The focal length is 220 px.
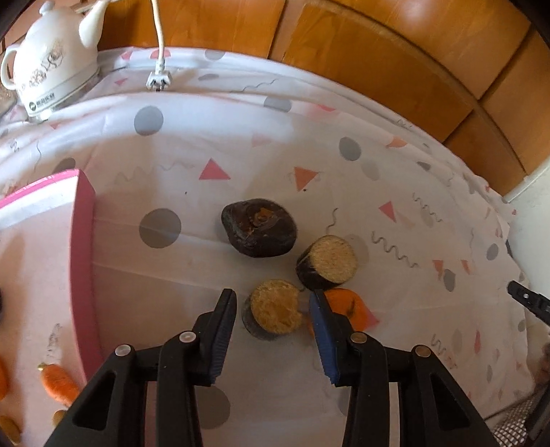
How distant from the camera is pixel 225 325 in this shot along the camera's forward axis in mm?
85

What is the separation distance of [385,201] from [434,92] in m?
0.273

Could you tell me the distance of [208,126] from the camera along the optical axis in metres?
0.195

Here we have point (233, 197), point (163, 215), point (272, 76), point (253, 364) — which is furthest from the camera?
point (272, 76)

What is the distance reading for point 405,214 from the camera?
0.758 feet

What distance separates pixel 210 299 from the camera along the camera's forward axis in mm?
128

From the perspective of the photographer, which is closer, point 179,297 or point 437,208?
point 179,297

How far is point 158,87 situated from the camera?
0.678 feet

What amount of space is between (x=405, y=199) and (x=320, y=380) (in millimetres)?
229

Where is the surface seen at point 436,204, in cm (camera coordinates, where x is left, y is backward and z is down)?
(-23.7, -26.2, -3.2)

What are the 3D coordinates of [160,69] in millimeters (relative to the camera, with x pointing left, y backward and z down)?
(136, -193, -188)

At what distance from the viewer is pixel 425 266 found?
0.201 meters

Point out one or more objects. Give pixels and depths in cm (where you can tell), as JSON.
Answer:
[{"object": "whole dark fruit", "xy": [259, 227], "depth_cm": 13.6}, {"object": "carrot", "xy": [59, 384]}, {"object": "pink tray", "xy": [84, 259], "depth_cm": 10.1}, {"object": "white teapot", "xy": [54, 61]}]

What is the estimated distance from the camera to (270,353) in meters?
0.121

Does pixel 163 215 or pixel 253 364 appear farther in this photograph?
pixel 163 215

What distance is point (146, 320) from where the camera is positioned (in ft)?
0.354

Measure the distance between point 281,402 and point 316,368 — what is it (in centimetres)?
3.3

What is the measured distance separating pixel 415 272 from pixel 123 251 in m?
0.258
